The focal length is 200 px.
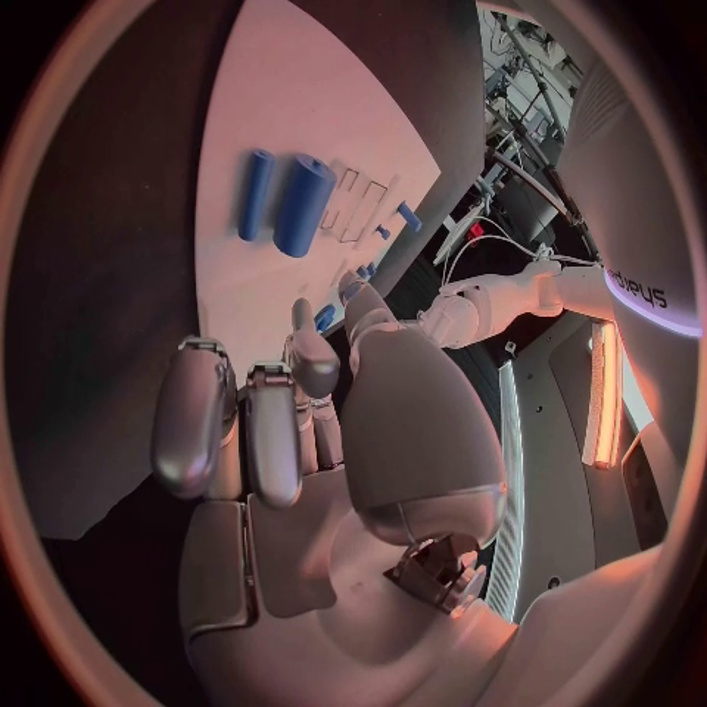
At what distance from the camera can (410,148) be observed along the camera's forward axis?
0.18 meters

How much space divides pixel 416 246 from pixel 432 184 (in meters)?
0.33

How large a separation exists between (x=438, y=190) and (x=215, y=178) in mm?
455

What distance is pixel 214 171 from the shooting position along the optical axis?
0.08 m

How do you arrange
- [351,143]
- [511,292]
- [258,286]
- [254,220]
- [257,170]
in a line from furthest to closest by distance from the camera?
[511,292]
[258,286]
[351,143]
[254,220]
[257,170]

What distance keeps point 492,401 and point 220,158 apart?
273.8cm

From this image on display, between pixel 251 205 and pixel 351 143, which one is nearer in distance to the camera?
pixel 251 205

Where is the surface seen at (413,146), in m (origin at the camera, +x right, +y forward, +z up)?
(0.081, 0.186, 0.204)

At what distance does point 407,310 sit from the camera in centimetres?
165.5

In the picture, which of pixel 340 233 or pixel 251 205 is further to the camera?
pixel 340 233

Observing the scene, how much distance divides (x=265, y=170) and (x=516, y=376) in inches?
127.88

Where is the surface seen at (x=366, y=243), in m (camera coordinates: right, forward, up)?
(0.029, 0.291, 0.136)

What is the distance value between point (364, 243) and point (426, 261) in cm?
227.1

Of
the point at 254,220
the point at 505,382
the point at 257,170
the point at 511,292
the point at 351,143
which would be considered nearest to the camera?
the point at 257,170

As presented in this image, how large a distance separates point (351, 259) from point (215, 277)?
0.719 feet

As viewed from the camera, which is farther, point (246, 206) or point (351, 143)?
point (351, 143)

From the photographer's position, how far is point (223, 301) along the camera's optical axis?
0.527ft

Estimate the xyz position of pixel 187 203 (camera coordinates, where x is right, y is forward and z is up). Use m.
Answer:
(-0.094, 0.081, 0.070)

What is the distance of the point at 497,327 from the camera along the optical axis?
360mm

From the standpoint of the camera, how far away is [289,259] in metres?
0.20

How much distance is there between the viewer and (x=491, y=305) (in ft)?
1.13

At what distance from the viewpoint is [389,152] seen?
0.17 metres

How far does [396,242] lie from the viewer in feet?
1.44
